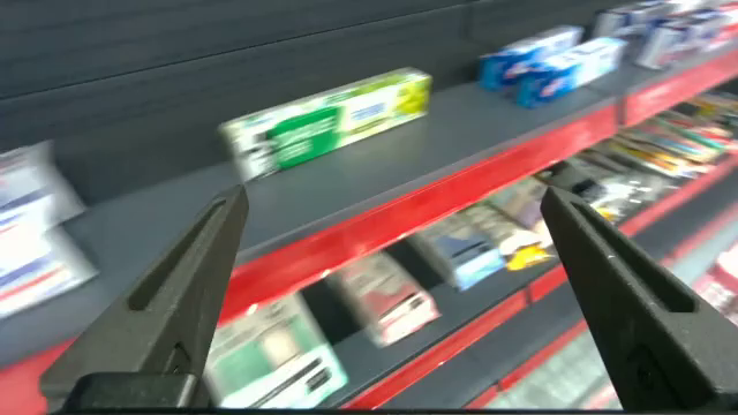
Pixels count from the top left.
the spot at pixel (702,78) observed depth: 57 cm.
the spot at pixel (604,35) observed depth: 61 cm.
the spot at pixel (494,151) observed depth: 40 cm.
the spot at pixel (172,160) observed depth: 41 cm.
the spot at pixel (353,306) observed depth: 73 cm.
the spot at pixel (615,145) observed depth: 110 cm.
